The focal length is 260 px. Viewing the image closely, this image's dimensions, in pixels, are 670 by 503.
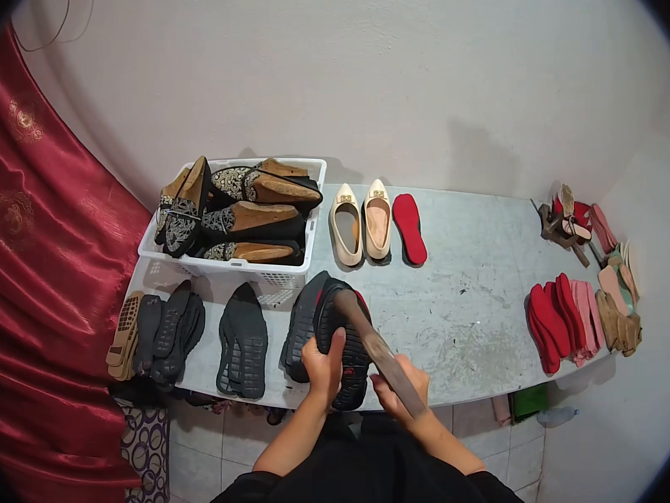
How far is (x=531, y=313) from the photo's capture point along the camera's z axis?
0.565 metres

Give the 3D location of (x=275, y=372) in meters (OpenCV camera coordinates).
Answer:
(-0.135, 0.276, 0.534)

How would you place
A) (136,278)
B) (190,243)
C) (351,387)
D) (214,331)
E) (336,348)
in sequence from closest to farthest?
(336,348) → (351,387) → (190,243) → (214,331) → (136,278)

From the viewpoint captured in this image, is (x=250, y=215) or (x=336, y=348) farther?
(x=250, y=215)

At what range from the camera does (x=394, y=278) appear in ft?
2.186

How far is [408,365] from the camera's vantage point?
0.927ft

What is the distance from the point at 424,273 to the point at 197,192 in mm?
611

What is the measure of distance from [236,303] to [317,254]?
10.18 inches

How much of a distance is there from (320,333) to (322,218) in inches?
19.15

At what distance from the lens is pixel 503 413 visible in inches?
38.72

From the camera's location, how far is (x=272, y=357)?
553 millimetres

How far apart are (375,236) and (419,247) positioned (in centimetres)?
12.7

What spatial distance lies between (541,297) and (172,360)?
0.999 m

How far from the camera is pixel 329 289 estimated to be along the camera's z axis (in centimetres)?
34.0

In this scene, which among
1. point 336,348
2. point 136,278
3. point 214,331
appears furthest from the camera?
point 136,278

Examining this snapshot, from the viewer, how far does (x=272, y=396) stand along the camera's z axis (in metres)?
0.503

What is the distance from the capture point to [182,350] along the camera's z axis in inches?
19.80

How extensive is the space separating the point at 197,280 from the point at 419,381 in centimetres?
62.2

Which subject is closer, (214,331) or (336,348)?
(336,348)

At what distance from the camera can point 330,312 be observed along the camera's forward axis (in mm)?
338

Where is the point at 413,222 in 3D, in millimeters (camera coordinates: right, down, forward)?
(232, -84, 735)

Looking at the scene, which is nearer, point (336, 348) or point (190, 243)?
point (336, 348)

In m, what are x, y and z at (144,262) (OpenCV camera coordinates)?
(-0.617, 0.037, 0.670)
